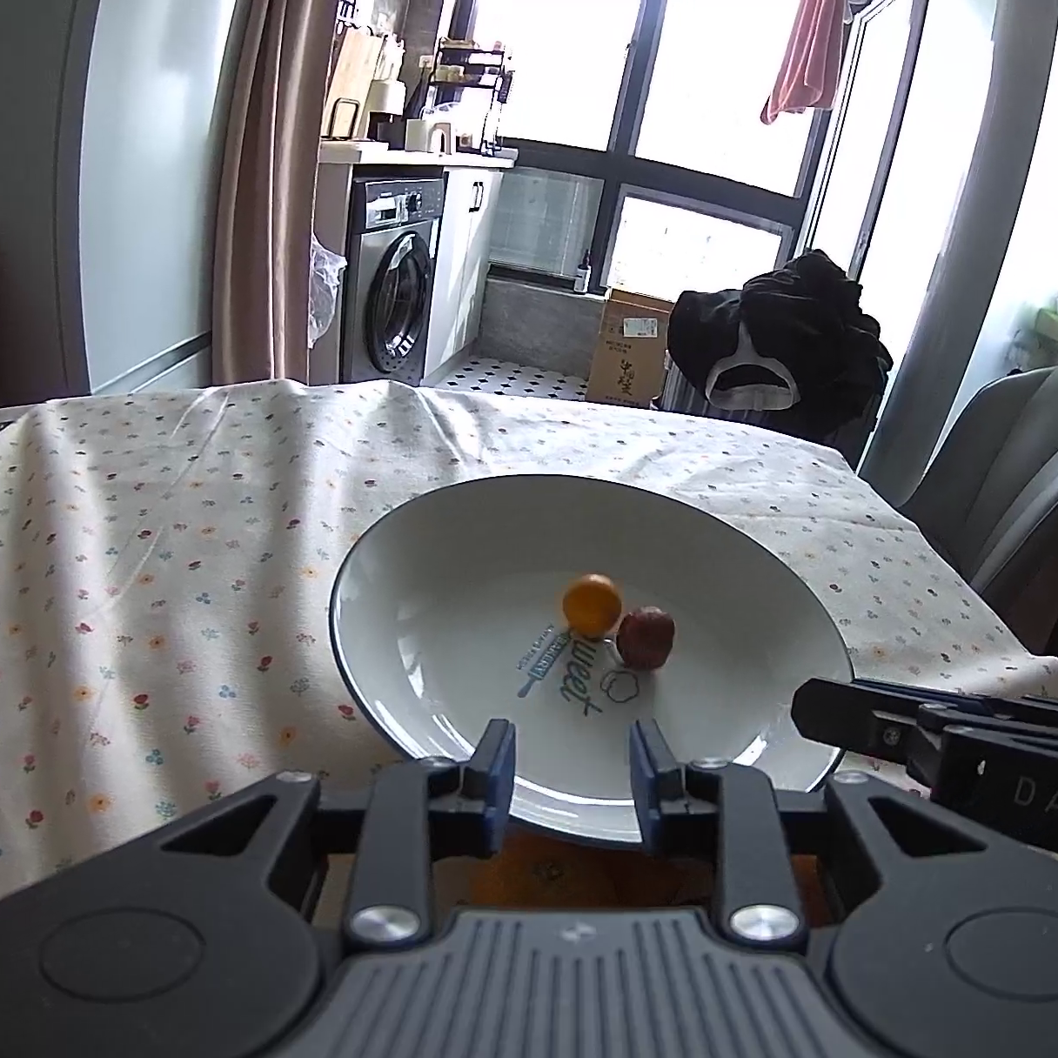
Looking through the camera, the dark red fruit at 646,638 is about twenty-six centimetres away.
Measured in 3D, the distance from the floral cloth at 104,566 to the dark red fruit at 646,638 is twenty-six centimetres.
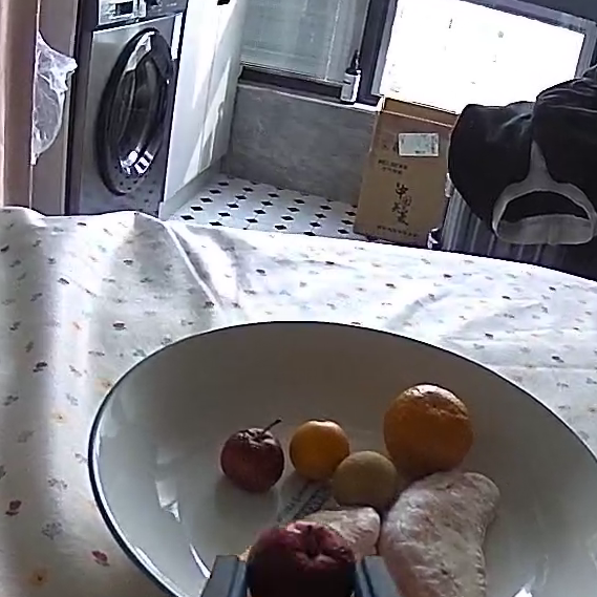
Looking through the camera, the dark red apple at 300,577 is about fourteen centimetres away.
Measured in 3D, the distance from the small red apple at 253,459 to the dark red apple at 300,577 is seventeen centimetres.
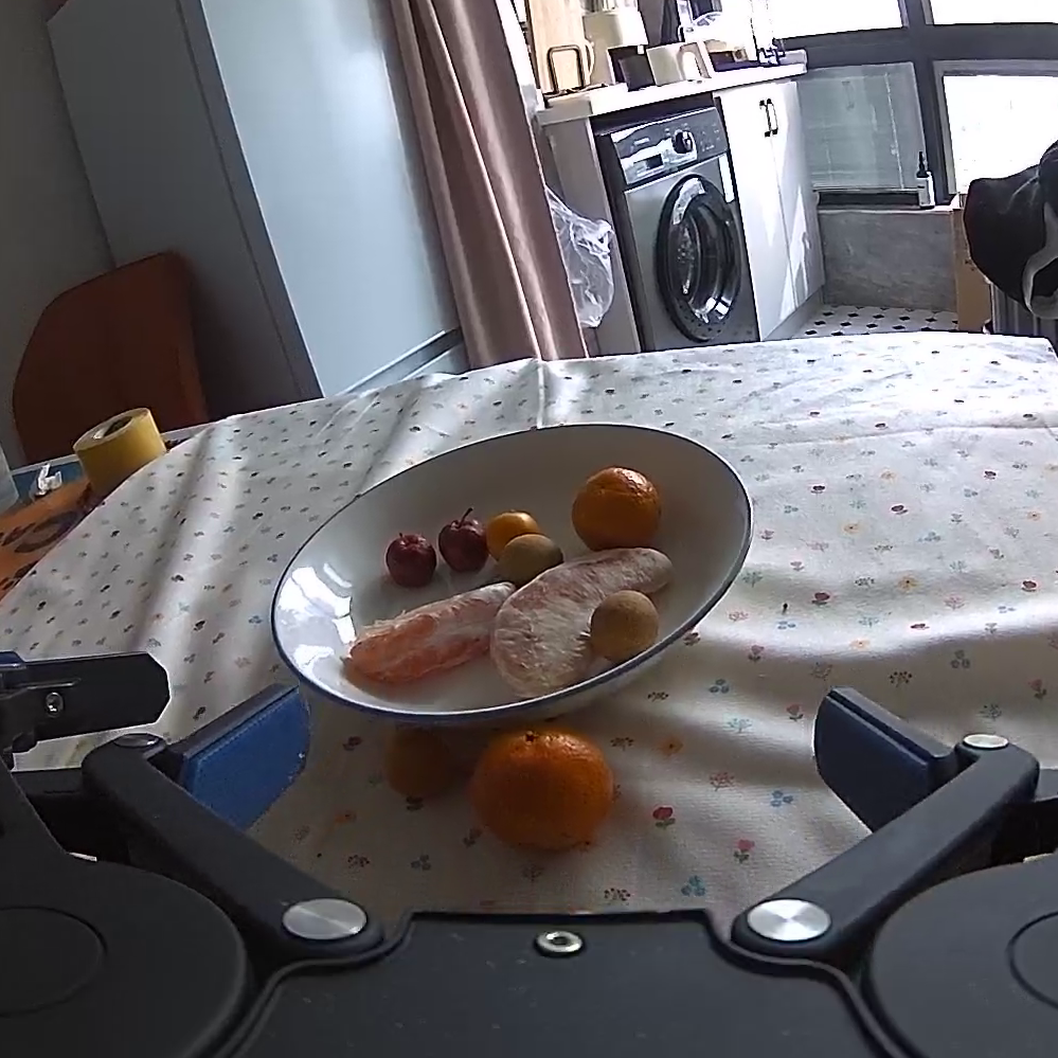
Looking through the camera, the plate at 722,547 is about thirty centimetres away.
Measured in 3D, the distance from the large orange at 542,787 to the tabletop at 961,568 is twenty centimetres.
